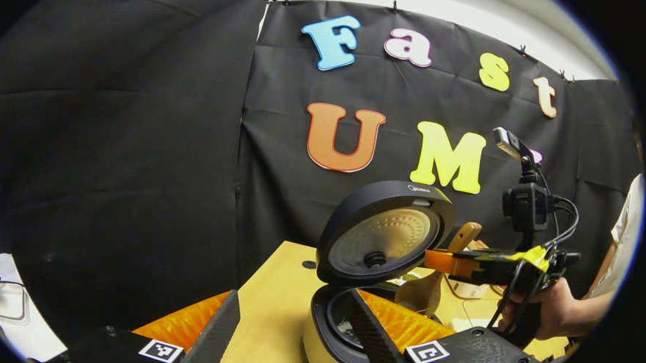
**Question:** Depth ordering question: the spot at pixel (255, 286) in front of the rice cooker at pixel (335, 357) relative to the camera? (Y/N)
**Answer:** N

**Question:** Order the spot at pixel (155, 133) and the spot at pixel (338, 90) by distance to the camera: which is closest?
**Answer:** the spot at pixel (155, 133)

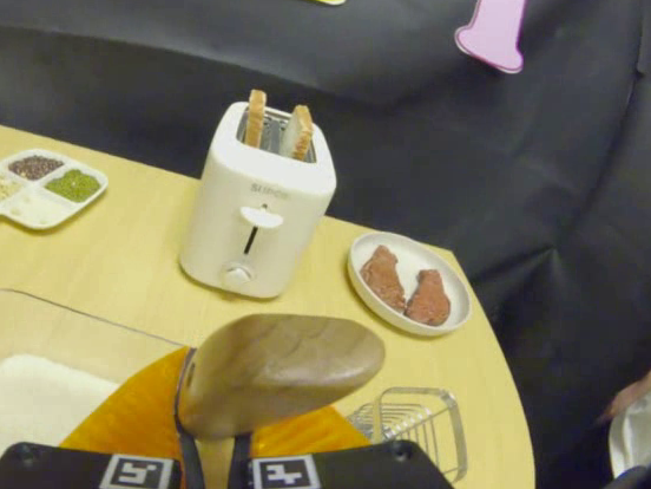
**Question:** Depth ordering question: the plate at pixel (403, 286) in front of the wooden spoon at pixel (280, 357) relative to the camera? (Y/N)
**Answer:** N

**Question:** Order the spot at pixel (361, 50) and the white toaster at pixel (256, 215) by distance to the camera: which is closest?
**Answer:** the white toaster at pixel (256, 215)

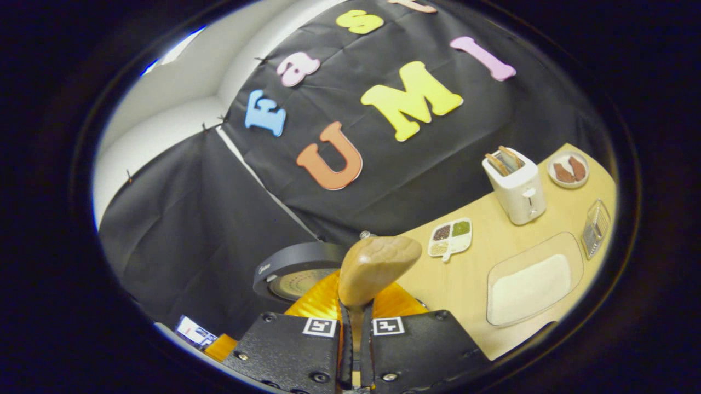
**Question:** Depth ordering question: the spot at pixel (491, 258) in front of the spot at pixel (367, 165) relative to the camera? (Y/N)
**Answer:** Y

**Question:** Order the wooden table at pixel (493, 246) and the spoon at pixel (378, 268) by distance to the camera: which is closest?
**Answer:** the spoon

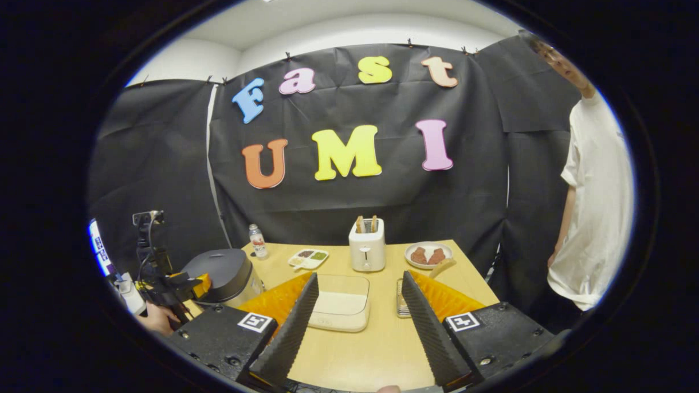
**Question:** Depth ordering question: the spot at pixel (499, 205) in front of the rice container at pixel (339, 302) relative to the camera? (Y/N)
**Answer:** N

